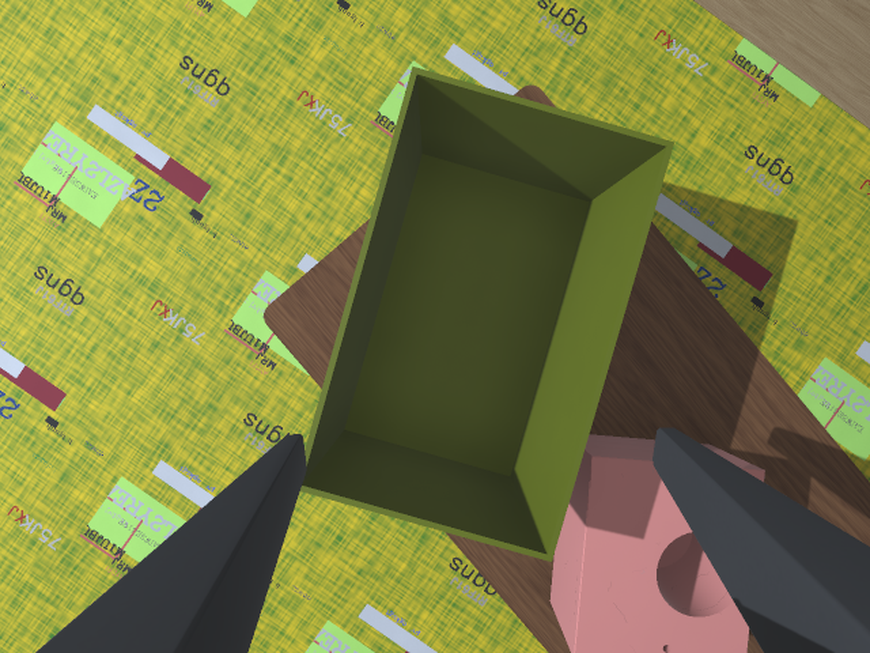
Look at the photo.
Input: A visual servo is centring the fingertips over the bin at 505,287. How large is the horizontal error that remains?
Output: 3.1cm
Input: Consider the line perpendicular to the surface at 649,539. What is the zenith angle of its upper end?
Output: 0°
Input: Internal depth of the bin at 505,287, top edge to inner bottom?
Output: 10.4cm
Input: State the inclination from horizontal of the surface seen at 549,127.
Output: 90°
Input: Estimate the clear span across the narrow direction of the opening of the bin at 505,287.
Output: 10.9cm
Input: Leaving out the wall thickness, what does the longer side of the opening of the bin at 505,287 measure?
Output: 17.9cm
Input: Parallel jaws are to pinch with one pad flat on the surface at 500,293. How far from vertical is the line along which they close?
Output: 0°
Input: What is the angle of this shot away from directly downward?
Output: 1°
